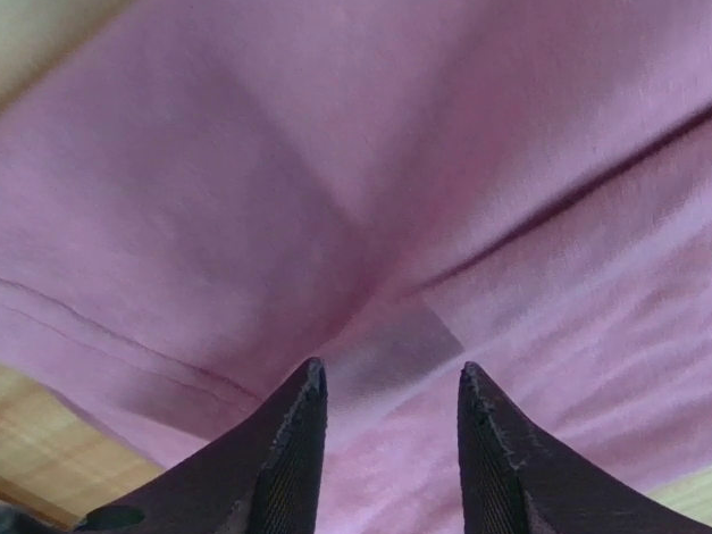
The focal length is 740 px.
Need depth of the surface at (298, 136) from the camera. Tell me briefly.
Answer: It's roughly 143 mm from the lens.
What's the depth of the surface at (704, 48) in this frame? Tell me briefly.
Answer: 119 mm.
Say whether the surface at (315, 157) is located less than 330 mm from the camera that shot this.
Answer: Yes.
Depth to the surface at (695, 441), please. Tell me briefly.
Answer: It's roughly 220 mm from the lens.
